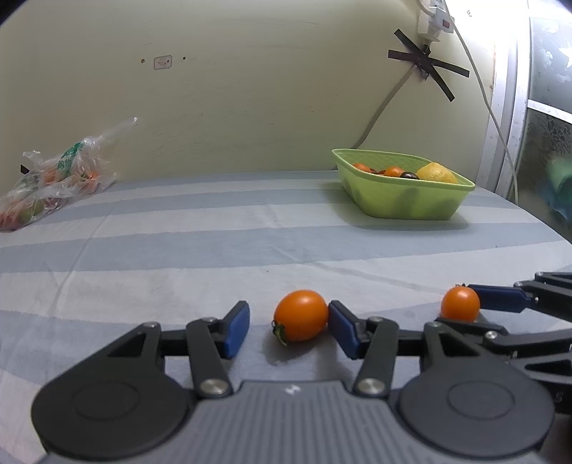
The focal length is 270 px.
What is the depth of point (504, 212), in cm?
36.2
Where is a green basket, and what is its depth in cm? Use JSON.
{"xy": [411, 205], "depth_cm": 29.1}
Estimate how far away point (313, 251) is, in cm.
24.2
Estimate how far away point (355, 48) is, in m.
0.39
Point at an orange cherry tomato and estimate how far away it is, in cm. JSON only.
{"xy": [301, 314], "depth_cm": 14.3}
